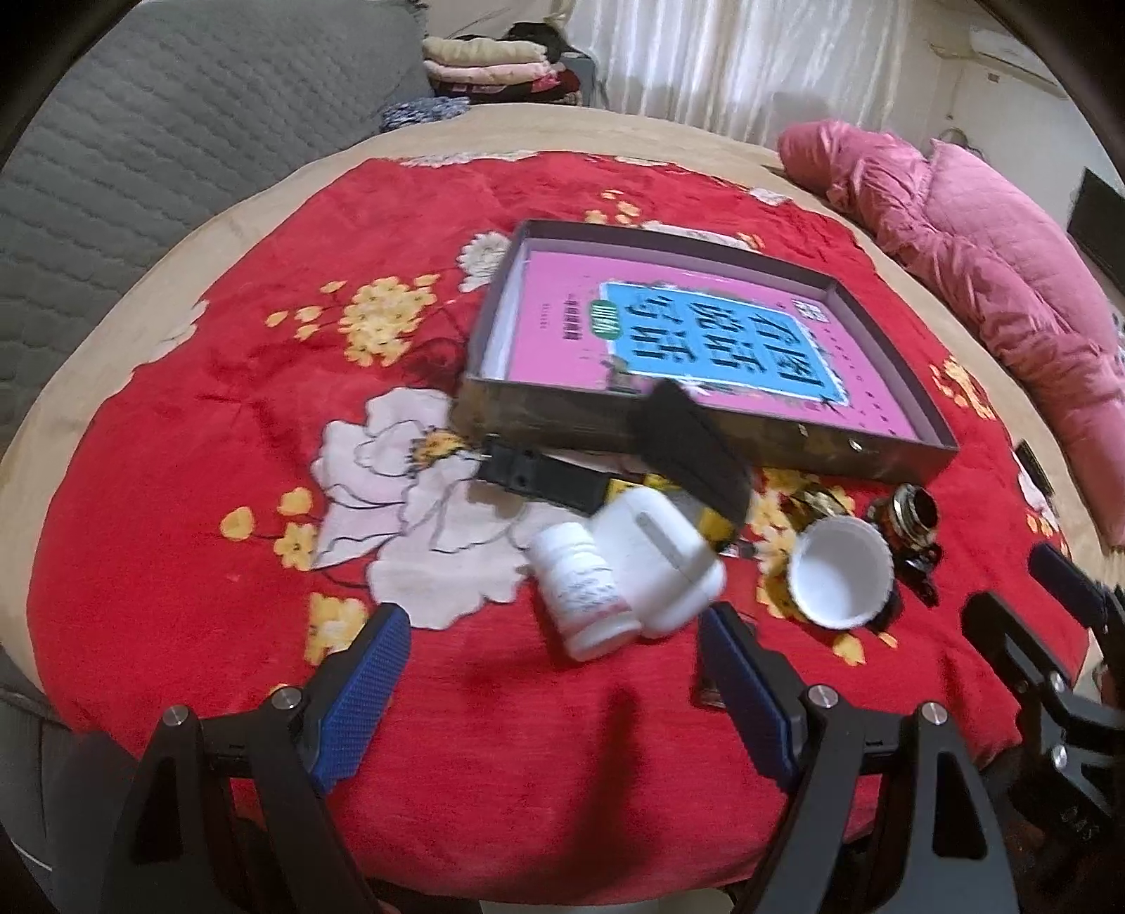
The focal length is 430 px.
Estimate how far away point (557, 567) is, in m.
0.15
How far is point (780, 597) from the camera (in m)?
0.17
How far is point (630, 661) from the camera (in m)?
0.15
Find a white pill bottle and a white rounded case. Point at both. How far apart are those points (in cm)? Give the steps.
White pill bottle: at (584, 598), depth ~ 14.2 cm
White rounded case: at (654, 556), depth ~ 15.9 cm
Offset in the image plane ~ 3.0 cm
Depth offset = 15.9 - 14.2 = 1.7 cm
Straight-line distance = sqrt(offset in the image plane**2 + depth offset**2) = sqrt(3.0**2 + 1.7**2) = 3.4 cm
